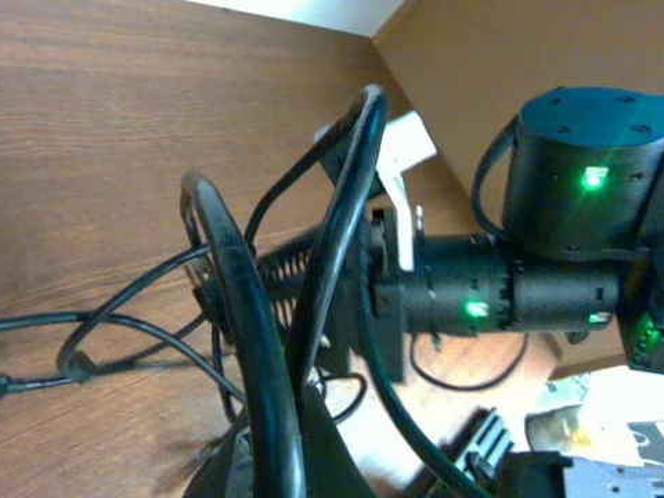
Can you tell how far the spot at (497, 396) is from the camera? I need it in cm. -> 72.7
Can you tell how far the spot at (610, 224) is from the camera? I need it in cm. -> 20.5
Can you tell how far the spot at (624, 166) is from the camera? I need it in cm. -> 18.5
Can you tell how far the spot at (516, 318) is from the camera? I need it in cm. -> 24.3
